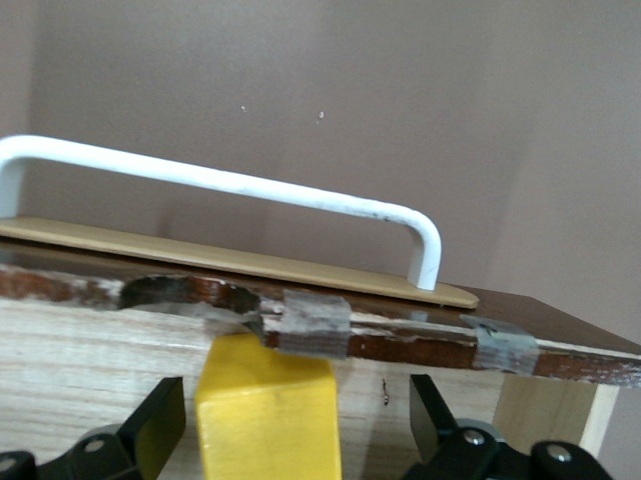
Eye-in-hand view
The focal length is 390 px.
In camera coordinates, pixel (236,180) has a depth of 136 mm.
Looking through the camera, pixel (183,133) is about 265 mm away.
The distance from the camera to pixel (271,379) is 133 mm.
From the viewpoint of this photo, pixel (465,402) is 202 mm away.
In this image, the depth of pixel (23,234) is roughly 121 mm.
